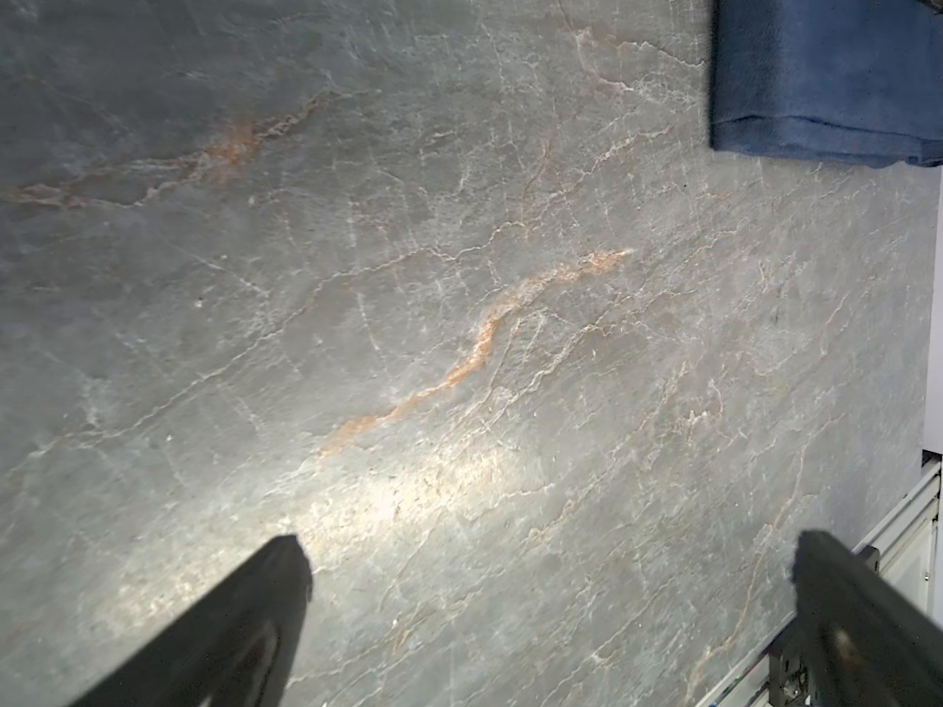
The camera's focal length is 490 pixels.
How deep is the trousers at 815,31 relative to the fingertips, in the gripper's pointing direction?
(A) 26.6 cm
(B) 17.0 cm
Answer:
A
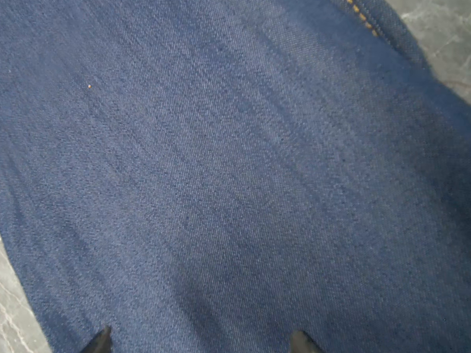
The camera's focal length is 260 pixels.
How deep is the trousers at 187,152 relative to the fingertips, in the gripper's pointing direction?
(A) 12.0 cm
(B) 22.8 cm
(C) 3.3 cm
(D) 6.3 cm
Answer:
D
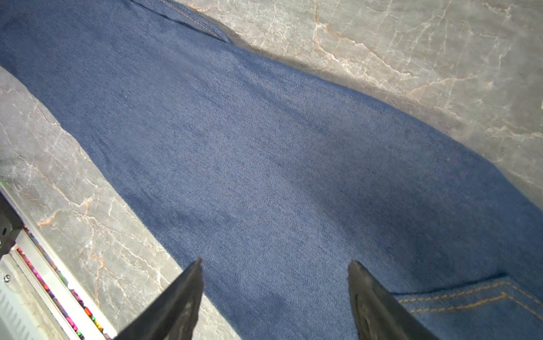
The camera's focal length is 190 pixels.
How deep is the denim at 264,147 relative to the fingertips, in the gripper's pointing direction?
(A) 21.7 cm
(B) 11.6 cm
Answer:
B
